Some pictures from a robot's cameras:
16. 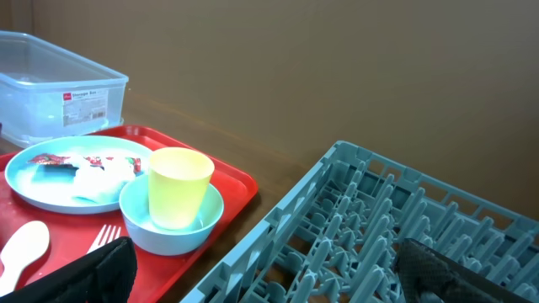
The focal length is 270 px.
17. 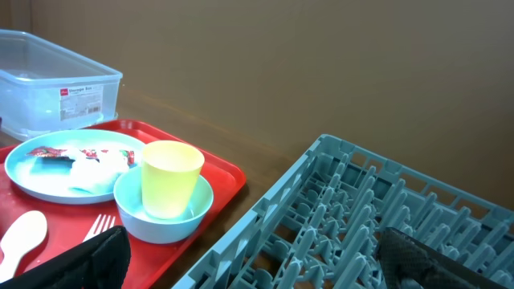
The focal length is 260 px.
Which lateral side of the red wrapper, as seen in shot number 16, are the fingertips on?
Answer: Right
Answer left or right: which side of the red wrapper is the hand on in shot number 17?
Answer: Right
